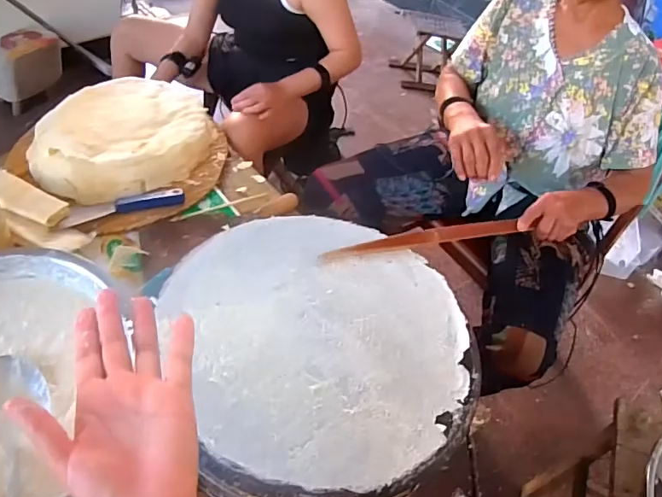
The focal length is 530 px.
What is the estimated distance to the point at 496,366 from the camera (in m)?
0.89

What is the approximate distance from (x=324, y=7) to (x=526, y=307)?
0.77 meters

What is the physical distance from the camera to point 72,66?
6.472ft

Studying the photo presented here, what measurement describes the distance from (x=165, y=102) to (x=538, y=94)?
2.314 feet

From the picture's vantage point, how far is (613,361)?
1.42 m

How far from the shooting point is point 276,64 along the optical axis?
129.4 centimetres

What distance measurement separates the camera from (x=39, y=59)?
1.70 metres

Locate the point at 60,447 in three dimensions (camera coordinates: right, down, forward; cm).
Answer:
(-15.7, 10.9, 25.7)

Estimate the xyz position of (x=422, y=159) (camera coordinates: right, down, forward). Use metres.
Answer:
(0.180, -0.180, 1.025)

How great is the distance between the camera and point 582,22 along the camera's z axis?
2.623 ft

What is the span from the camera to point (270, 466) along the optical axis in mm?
454

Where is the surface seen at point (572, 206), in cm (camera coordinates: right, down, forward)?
(38.6, -7.9, 78.4)

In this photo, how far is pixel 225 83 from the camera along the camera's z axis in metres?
1.41

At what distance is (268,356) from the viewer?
53.1 centimetres
